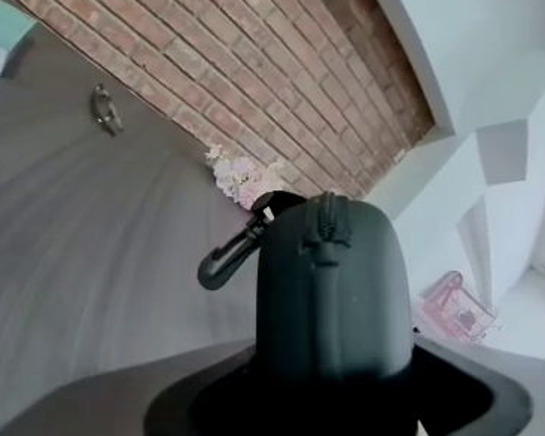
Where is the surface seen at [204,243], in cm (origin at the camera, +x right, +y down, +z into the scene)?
(-8.2, 3.0, 28.0)

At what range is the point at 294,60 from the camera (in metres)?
0.573

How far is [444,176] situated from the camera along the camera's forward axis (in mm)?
681

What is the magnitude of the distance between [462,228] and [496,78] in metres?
1.133

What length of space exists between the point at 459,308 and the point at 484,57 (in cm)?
122.3

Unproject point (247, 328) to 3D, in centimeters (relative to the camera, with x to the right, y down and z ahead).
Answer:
(-2.7, 10.3, 20.6)

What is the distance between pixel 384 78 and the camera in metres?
0.638

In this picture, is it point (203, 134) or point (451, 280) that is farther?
point (451, 280)

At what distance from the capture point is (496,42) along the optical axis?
47.1cm

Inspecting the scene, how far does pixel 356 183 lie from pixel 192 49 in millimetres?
692

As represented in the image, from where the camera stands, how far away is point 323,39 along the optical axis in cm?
55.3

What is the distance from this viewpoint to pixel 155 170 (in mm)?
337

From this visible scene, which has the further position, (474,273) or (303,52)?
(474,273)

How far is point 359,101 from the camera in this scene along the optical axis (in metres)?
0.671

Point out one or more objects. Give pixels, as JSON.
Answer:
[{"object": "black clip", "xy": [227, 261]}, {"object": "case", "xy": [329, 299]}]

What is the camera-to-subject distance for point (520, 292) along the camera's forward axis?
268.7 centimetres

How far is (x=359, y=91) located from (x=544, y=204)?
306.3 cm

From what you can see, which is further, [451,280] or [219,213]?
[451,280]
